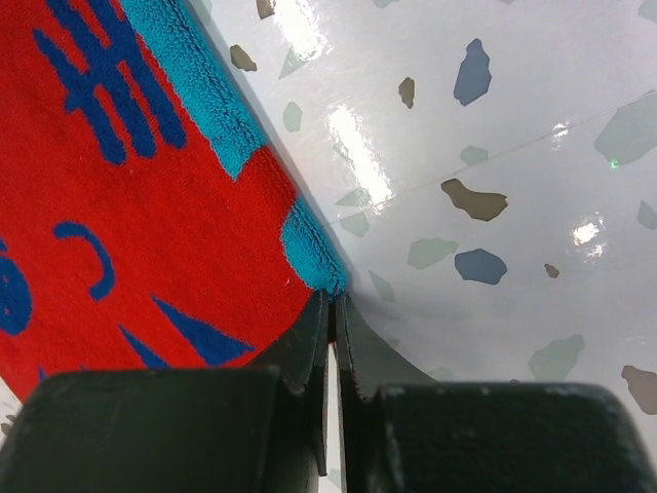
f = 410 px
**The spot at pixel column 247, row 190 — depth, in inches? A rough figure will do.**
Depth: 6 inches.

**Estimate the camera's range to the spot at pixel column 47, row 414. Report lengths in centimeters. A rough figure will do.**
It's roughly 3 centimeters from the lens.

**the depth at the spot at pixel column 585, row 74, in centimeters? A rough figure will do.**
Roughly 10 centimeters.

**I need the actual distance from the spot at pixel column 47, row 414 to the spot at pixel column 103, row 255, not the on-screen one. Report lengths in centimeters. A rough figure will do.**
I'd say 17 centimeters.

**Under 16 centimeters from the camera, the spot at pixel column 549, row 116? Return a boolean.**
True

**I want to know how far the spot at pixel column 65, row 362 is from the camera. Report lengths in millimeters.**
220 millimeters.

